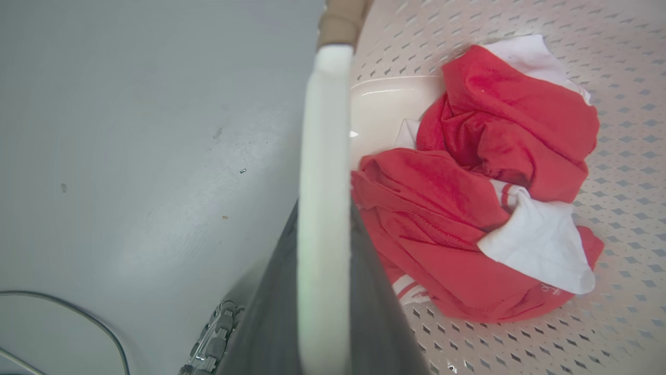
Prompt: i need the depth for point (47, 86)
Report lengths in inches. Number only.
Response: 13.5

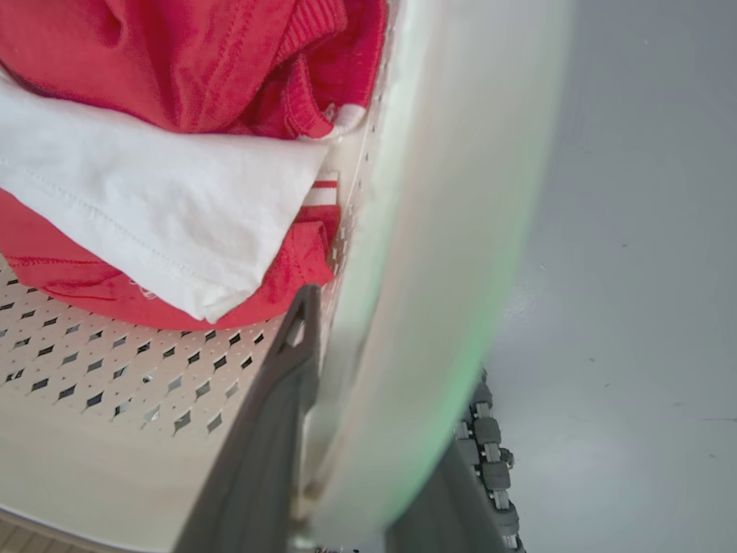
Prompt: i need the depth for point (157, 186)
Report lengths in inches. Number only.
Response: 5.7

